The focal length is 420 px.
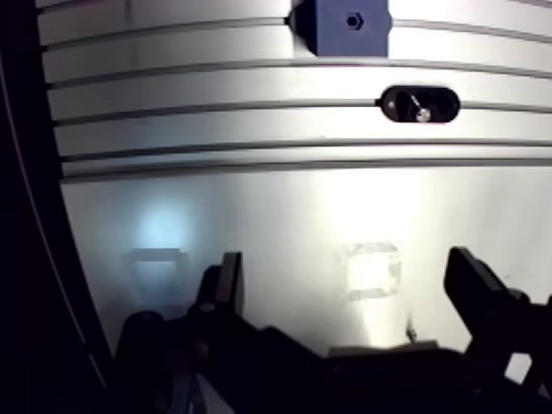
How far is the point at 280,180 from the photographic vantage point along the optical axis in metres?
0.521

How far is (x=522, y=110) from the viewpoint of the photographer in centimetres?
50.0

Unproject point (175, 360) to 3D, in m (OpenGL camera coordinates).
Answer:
(-0.031, -0.047, -0.121)

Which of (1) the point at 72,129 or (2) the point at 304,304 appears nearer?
(1) the point at 72,129

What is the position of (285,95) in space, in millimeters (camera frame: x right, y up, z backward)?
(12, 132, -487)

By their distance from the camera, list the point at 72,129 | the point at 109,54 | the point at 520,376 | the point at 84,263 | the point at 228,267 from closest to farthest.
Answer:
the point at 228,267 < the point at 109,54 < the point at 72,129 < the point at 84,263 < the point at 520,376

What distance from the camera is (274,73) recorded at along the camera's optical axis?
1.562ft

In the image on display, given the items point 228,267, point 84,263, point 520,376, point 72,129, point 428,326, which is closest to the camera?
point 228,267

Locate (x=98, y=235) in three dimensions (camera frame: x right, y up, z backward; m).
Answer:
(-0.244, -0.038, -0.546)

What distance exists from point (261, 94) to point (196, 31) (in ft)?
0.352

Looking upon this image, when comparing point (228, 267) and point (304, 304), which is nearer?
point (228, 267)

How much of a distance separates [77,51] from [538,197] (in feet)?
2.170

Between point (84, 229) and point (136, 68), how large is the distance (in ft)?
0.760

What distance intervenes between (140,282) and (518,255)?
57.8 cm

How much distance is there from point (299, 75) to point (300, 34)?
5.0 cm

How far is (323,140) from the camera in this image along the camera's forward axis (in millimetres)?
517

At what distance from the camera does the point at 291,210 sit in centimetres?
54.1

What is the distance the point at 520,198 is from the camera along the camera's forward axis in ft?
1.773

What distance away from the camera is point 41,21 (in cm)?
43.0

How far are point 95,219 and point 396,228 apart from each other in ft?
1.335

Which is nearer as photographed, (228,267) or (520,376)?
(228,267)

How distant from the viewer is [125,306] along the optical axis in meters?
0.601

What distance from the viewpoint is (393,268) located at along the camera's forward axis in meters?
0.583
